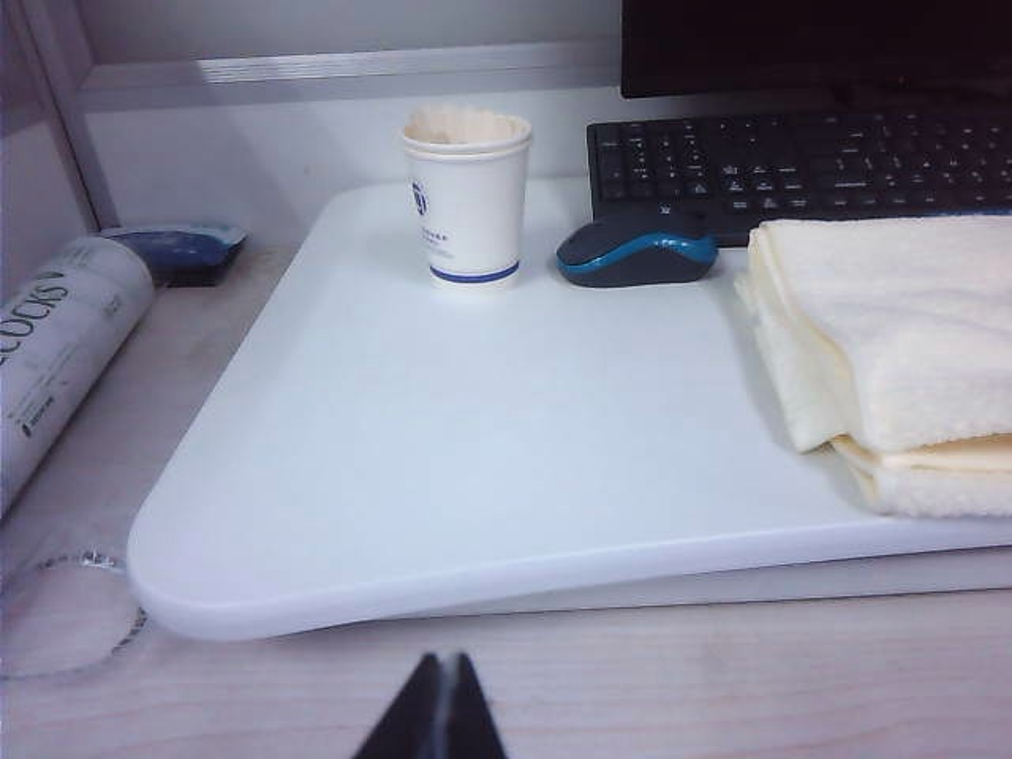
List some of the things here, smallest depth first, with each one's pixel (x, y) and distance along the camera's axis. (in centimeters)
- folded cream towel: [889, 342]; 30.1 cm
- white paper cup: [468, 174]; 39.1 cm
- black blue computer mouse: [661, 244]; 42.6 cm
- white cylindrical tube: [68, 320]; 43.9 cm
- black keyboard: [734, 173]; 51.0 cm
- black monitor: [669, 46]; 51.5 cm
- blue packet: [174, 255]; 61.7 cm

